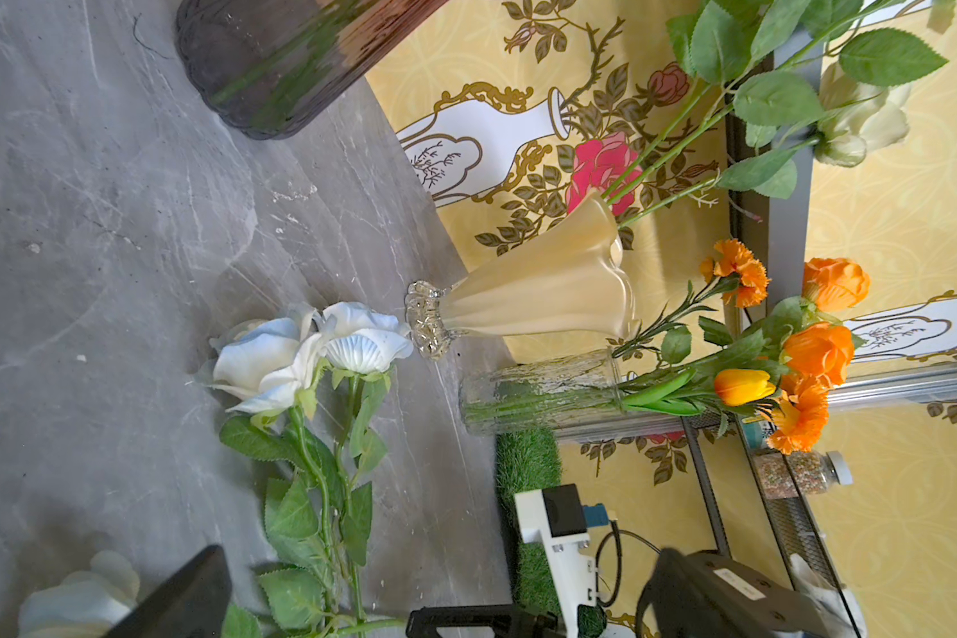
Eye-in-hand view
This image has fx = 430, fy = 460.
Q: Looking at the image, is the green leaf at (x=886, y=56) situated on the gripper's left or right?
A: right
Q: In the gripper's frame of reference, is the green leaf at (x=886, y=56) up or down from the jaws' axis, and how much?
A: up 10.9 centimeters
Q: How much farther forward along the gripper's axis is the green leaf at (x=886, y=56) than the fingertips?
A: 25.6 centimeters
